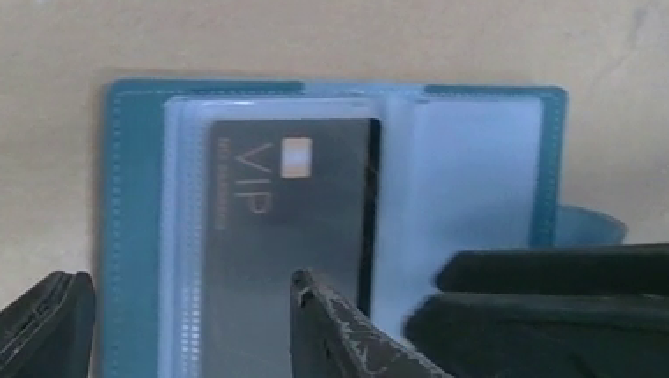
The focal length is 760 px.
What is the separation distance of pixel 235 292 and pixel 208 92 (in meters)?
0.055

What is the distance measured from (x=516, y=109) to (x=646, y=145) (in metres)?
0.086

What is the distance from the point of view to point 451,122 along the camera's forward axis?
241 millimetres

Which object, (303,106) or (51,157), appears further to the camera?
(303,106)

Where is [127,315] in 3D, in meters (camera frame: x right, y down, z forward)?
(-0.055, 0.033, 0.196)

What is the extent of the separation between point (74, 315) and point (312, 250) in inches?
4.03

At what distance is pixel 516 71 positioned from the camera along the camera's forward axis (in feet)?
0.875

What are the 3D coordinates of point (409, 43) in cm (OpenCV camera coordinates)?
(2.2, -4.6, 24.0)

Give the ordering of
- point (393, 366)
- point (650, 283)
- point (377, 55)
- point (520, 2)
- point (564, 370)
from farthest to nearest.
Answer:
point (520, 2) → point (377, 55) → point (650, 283) → point (564, 370) → point (393, 366)

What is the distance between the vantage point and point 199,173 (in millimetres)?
195

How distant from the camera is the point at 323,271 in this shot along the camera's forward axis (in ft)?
0.723

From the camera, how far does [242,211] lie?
0.667 ft

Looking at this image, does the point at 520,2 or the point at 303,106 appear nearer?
the point at 303,106

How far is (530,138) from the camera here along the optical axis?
0.853 ft

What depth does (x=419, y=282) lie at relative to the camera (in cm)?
24.6

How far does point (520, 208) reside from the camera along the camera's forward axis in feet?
0.867

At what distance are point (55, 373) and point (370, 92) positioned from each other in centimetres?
14.1

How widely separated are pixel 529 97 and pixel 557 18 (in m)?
0.036

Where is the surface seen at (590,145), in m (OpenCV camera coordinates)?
(0.093, -0.017, 0.295)

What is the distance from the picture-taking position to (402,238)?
239mm

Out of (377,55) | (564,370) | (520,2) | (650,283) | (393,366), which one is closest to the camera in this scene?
(393,366)

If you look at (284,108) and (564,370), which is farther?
(284,108)

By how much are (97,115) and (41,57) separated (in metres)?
0.021
